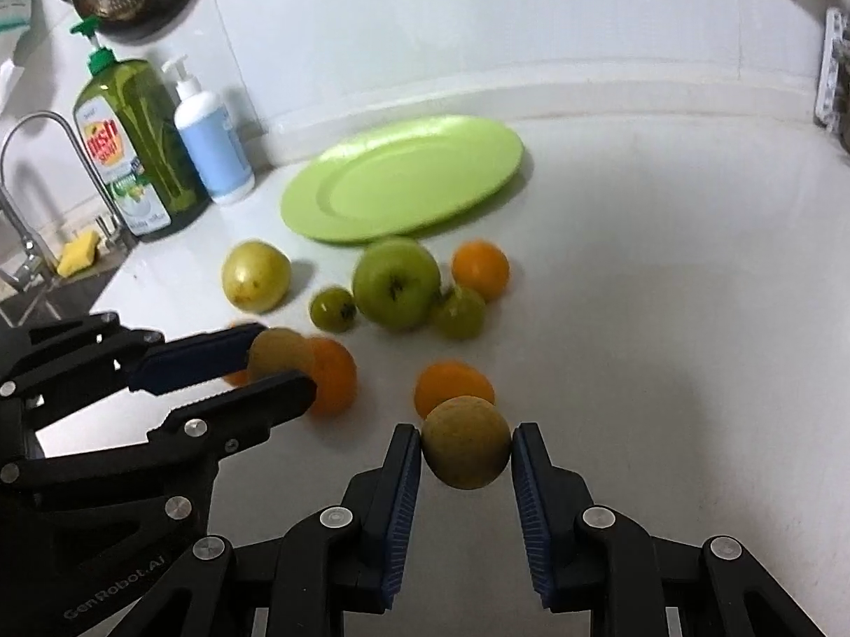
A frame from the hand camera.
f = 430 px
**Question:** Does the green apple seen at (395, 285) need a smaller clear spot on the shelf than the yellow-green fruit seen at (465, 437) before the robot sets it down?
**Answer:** no

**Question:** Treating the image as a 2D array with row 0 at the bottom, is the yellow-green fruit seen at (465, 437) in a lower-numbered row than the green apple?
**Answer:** yes

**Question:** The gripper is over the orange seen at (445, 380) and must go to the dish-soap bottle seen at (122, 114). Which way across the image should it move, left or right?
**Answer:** left

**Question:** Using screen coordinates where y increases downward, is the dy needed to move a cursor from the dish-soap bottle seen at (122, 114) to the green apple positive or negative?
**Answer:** positive

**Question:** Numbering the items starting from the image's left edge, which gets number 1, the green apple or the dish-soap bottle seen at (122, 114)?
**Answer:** the dish-soap bottle

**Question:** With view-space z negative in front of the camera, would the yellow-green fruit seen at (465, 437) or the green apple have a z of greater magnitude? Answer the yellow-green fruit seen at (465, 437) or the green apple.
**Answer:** the green apple

